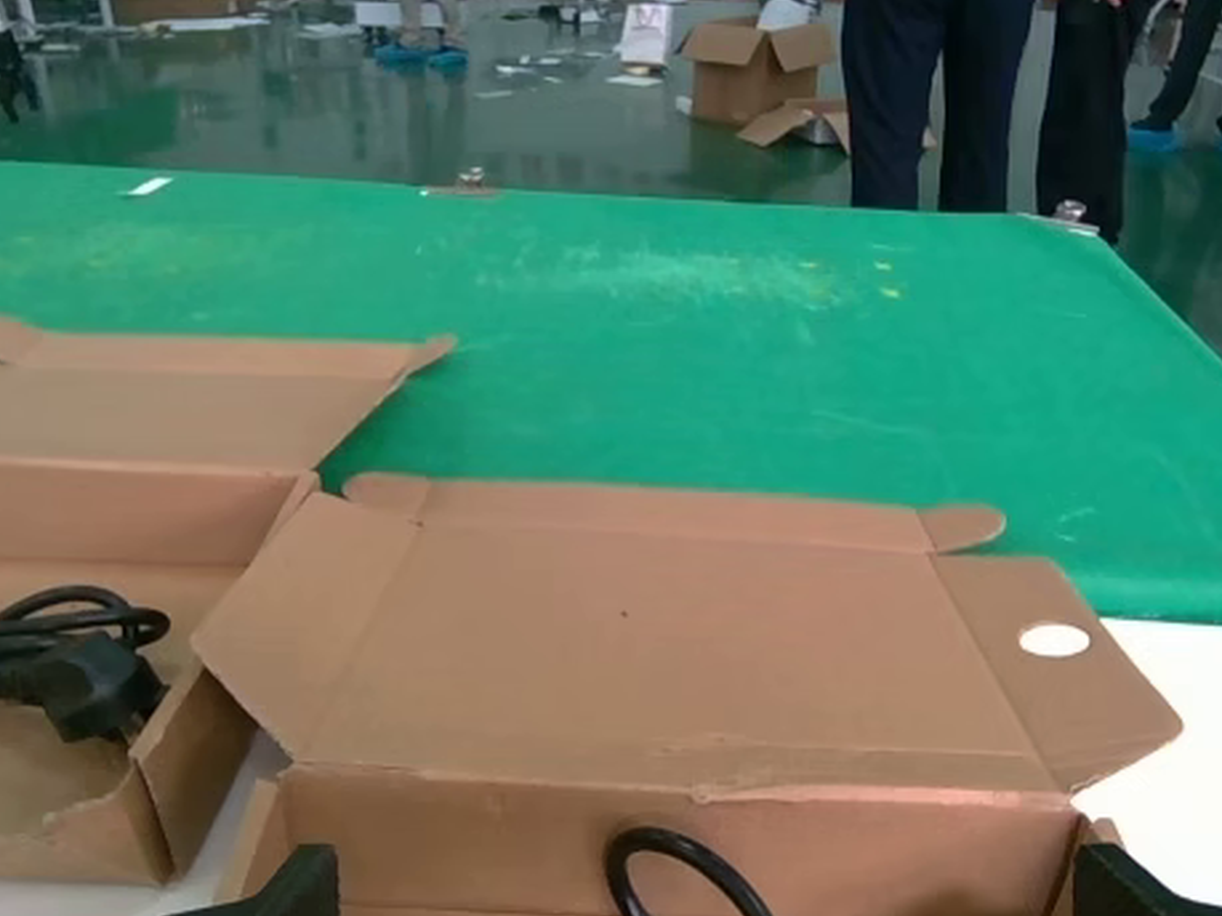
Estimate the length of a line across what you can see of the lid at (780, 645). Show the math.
True size ≈ 31.7 cm
Endpoints: (212, 615), (1132, 665)
Size in pixels = √((1132 − 212)² + (665 − 615)²) = 921 px
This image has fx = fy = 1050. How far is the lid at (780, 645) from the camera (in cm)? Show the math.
Depth = focal length × true size / size in pixels = 1050 × 31.7 / 921 = 36.1 cm
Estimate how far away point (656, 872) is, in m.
0.32
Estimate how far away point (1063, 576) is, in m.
0.43
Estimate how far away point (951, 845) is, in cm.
31.3
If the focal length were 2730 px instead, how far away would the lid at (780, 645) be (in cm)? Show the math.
Depth = focal length × true size / size in pixels = 2730 × 31.7 / 921 = 94.0 cm
